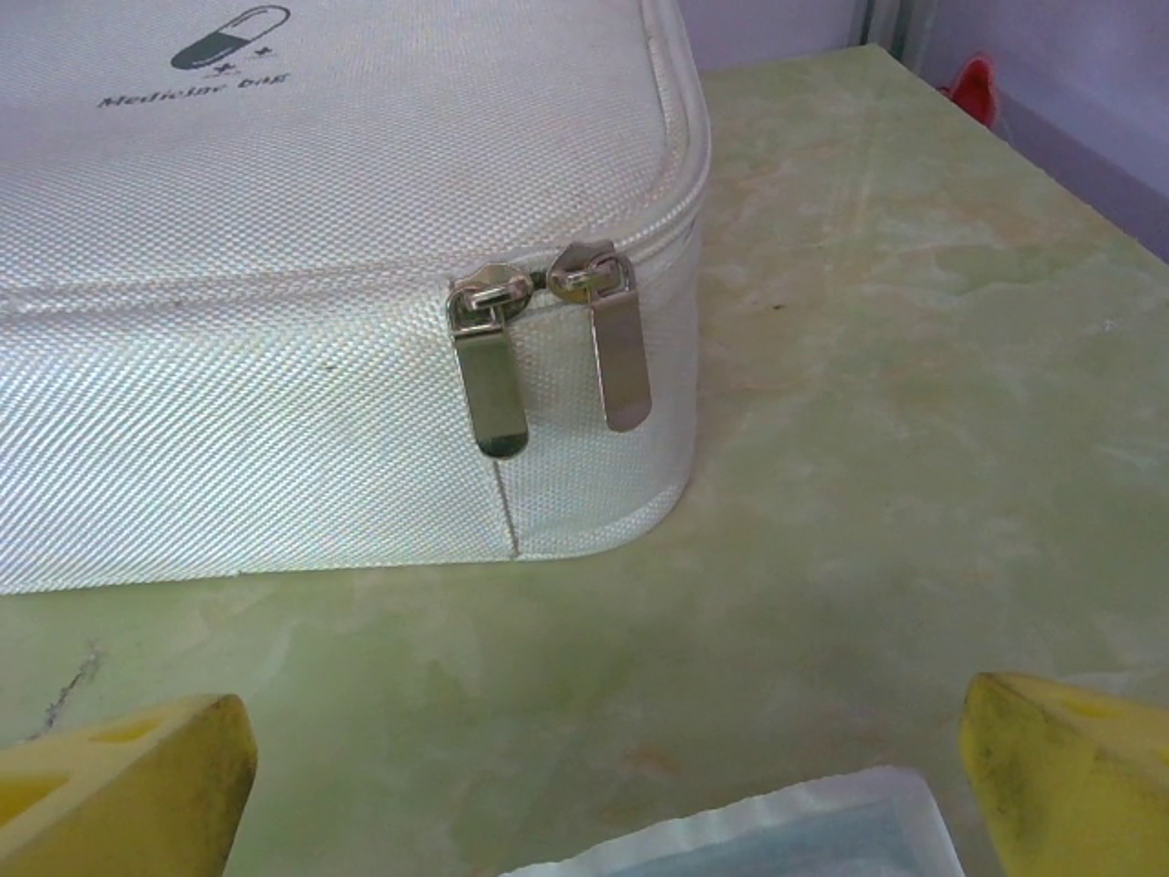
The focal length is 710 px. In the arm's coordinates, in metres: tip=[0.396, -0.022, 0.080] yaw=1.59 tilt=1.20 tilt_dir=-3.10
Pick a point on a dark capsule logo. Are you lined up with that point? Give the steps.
Dark capsule logo: at (229, 37)
Where the gripper would land if lowered straight down: (625, 854)
Error right in the image ≈ -0.103 m
Error up in the image ≈ 0.190 m
Image right, in the arm's axes = (cos(yaw), sin(yaw)) = (cos(1.59), sin(1.59)) = (-0.019, 1.000)
Image up, in the arm's axes = (-sin(yaw), cos(yaw)) = (-1.000, -0.019)
Move = error right × image right + error up × image up = -0.103 × (-0.019, 1.000) + 0.190 × (-1.000, -0.019) = (-0.188, -0.107) m
Goal = tip + move = (0.396, -0.022) + (-0.188, -0.107) = (0.208, -0.129) m
Distance to move = √((-0.188)² + (-0.107)²) = 0.216 m
Lined up (within 0.02 m)? 0.216 ≥ 0.02, so no
